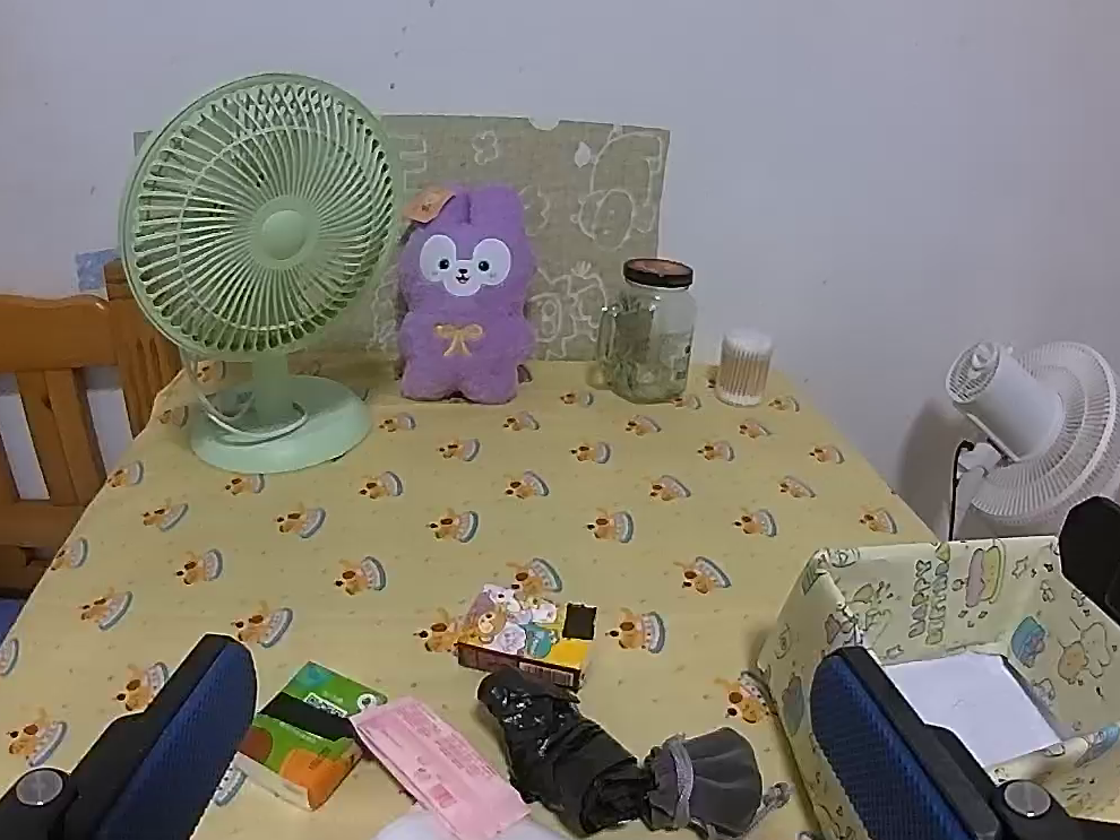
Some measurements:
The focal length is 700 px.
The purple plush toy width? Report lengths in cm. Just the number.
12.4
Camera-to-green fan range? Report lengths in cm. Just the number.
42.9
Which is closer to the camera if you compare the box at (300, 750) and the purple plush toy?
box
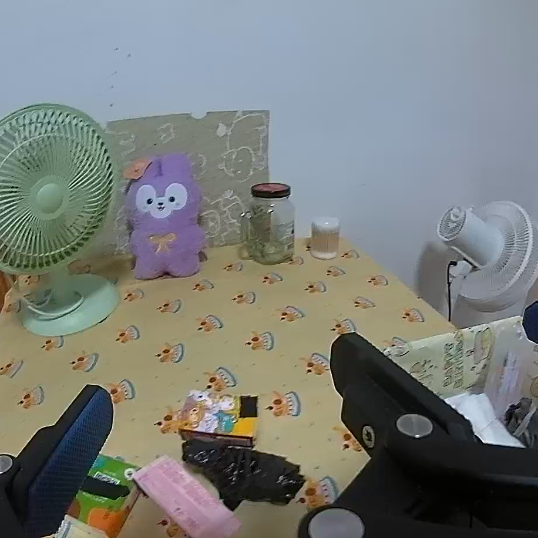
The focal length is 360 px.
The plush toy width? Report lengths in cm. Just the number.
12.5
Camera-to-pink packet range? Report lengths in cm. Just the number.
24.3
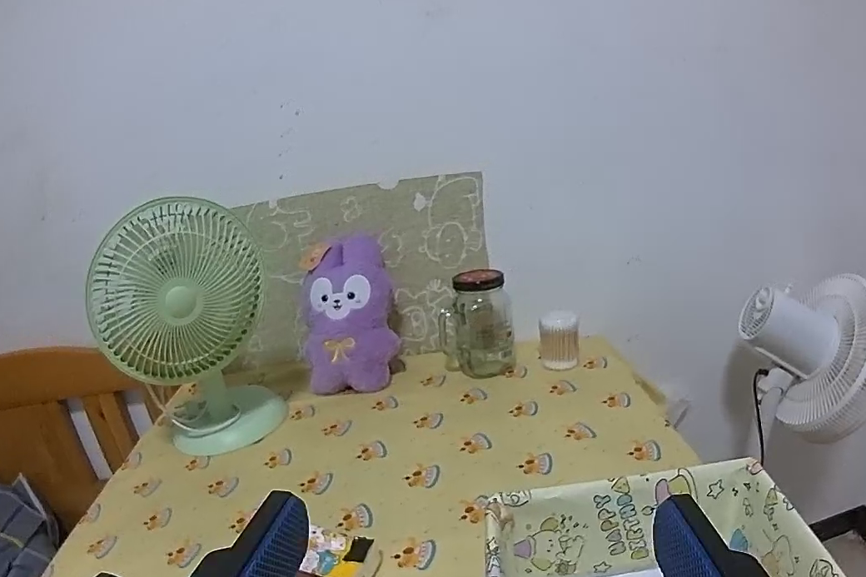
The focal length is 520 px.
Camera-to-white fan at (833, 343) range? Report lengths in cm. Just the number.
67.1
